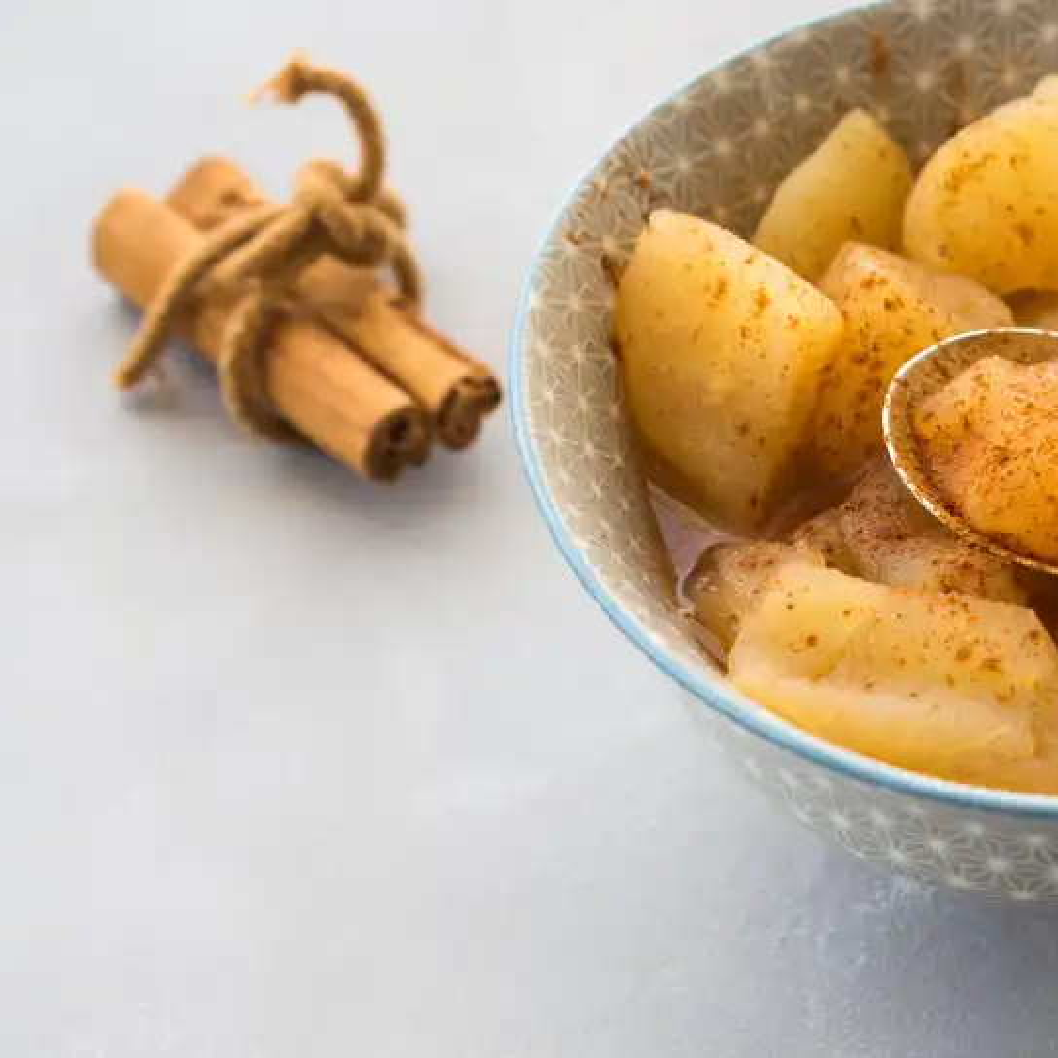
The distance from the camera to the bundle of cinnamon sticks comes out to 39.4 centimetres.
Between the cinnamon stick at pixel (292,351) and the cooked apple in bowl, the nearer to the camera turns out to be the cooked apple in bowl.
